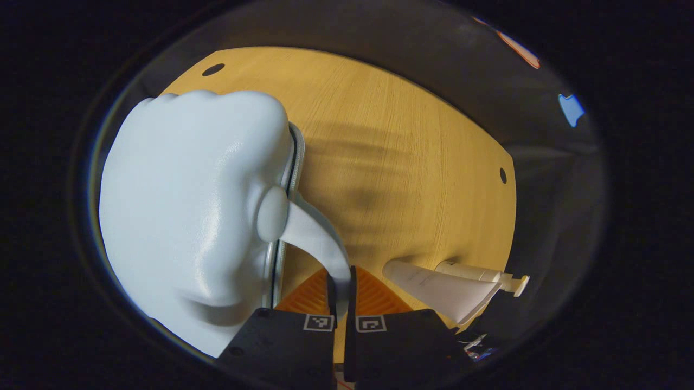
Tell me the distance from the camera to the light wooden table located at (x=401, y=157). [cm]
30.5 centimeters
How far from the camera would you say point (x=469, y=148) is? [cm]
39.2 centimeters
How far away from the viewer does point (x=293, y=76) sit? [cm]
26.6 centimeters
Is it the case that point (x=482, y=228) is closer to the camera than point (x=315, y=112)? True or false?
False
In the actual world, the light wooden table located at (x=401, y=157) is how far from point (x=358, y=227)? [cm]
16.7 centimeters
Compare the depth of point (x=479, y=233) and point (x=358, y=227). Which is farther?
Point (x=479, y=233)
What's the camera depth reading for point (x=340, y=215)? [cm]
25.9 centimeters
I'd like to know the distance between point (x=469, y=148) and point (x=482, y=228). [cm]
26.1 centimeters
